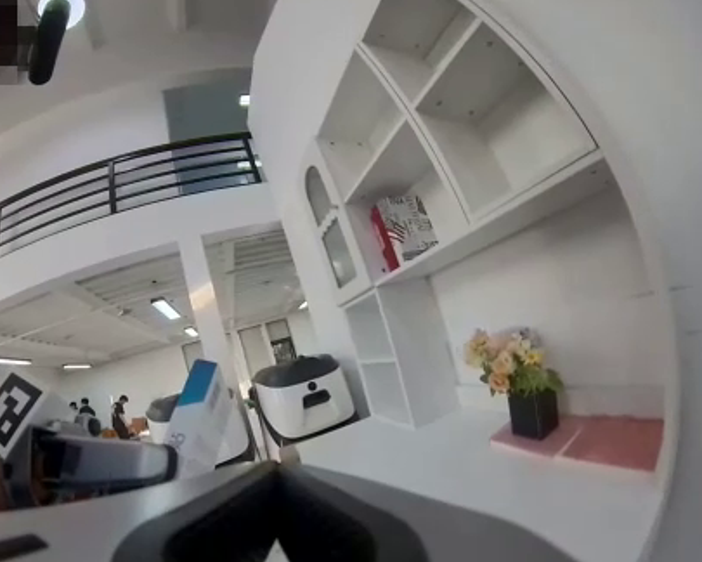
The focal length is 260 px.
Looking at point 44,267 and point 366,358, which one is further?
point 44,267

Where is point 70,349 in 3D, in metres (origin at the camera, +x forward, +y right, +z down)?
(3.021, -5.118, 1.021)

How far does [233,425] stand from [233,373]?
77.1cm

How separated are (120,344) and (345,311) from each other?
540.9cm

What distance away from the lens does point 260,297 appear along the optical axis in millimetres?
4357

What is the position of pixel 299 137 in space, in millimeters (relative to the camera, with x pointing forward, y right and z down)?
(1725, -312, -982)

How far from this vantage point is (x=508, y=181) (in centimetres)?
69.4

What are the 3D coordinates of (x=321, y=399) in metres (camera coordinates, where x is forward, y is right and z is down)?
(1.352, -0.146, 0.653)

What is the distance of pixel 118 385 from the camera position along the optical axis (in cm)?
356.0

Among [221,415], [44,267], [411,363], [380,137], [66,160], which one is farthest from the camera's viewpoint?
[66,160]

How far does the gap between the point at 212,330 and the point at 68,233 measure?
1714mm

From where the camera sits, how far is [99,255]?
1.67m

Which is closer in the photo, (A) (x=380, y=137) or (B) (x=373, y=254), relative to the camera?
(B) (x=373, y=254)

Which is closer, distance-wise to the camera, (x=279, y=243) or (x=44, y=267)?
(x=44, y=267)

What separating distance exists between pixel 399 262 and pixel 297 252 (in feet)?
4.90

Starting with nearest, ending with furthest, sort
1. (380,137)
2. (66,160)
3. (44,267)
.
(380,137), (44,267), (66,160)

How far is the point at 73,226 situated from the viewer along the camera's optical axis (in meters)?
1.69

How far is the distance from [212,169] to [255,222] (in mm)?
955

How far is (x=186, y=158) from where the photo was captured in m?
2.52

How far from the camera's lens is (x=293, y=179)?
76.88 inches

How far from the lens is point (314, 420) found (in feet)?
4.23

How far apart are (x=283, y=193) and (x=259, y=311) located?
2817 mm

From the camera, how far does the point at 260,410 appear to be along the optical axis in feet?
4.56
